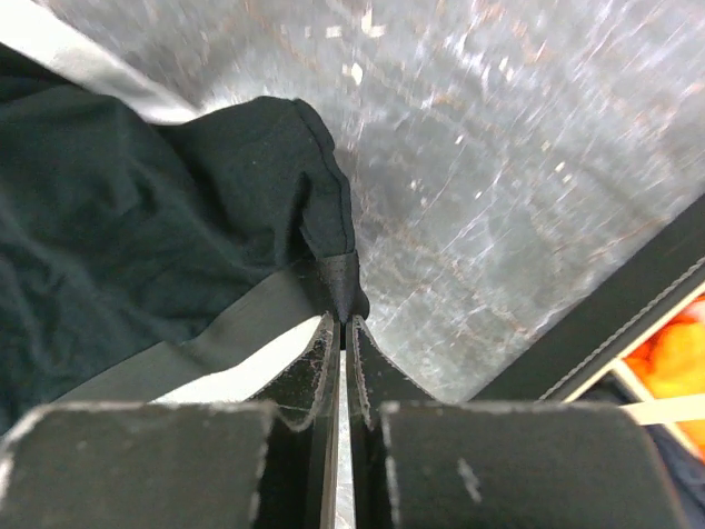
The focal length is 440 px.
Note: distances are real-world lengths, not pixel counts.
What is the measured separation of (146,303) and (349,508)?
0.20 m

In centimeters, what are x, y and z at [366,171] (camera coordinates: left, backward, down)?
(-0.7, -23.2, -4.9)

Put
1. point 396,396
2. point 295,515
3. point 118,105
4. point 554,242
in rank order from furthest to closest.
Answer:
point 554,242, point 118,105, point 396,396, point 295,515

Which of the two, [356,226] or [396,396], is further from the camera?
[356,226]

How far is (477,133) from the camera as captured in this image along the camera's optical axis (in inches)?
8.94

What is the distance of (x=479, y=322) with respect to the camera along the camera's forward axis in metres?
0.25

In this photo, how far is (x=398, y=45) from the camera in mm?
220

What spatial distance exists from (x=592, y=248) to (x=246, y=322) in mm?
194

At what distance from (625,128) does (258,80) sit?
0.630 feet

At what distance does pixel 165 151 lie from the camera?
20.8 cm

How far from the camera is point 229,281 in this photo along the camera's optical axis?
235 mm

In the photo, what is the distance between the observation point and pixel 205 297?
0.24 metres

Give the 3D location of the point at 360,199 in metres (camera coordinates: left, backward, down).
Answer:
(-0.005, -0.236, -0.035)

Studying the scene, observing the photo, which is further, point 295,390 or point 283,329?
point 283,329

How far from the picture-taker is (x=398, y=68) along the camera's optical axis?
0.22 meters

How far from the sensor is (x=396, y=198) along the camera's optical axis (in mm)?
235

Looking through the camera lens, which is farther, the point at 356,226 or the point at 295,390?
the point at 356,226

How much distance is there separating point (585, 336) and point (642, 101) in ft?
0.41

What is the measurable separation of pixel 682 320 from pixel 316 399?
0.671ft

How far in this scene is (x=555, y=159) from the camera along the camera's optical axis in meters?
0.23

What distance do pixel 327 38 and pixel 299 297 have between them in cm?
13.4

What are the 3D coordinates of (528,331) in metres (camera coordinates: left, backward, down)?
(-0.100, -0.247, 0.038)

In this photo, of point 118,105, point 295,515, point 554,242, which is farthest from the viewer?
point 554,242
